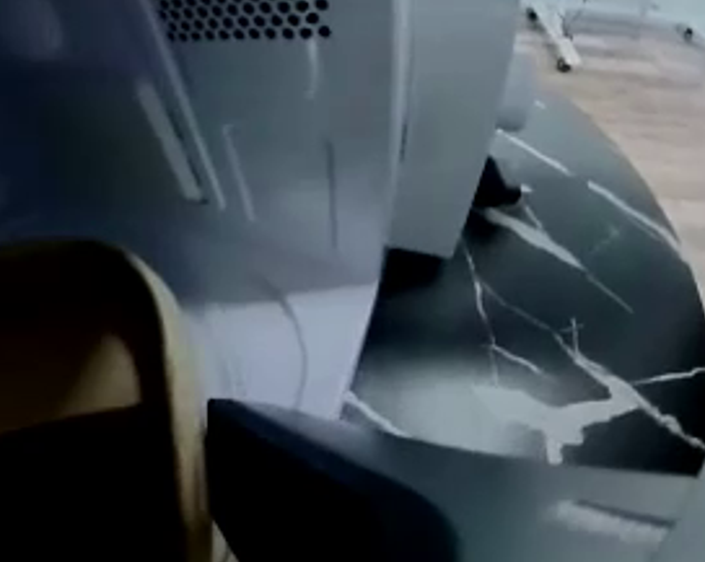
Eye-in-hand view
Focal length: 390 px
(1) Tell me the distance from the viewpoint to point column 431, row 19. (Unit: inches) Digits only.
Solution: 4
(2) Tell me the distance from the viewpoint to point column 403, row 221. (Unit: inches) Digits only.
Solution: 8
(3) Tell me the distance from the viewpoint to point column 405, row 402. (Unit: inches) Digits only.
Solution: 7
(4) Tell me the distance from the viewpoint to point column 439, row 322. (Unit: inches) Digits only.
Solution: 8
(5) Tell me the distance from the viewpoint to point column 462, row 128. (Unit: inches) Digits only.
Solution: 6
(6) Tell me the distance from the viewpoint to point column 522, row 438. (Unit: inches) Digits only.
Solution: 7
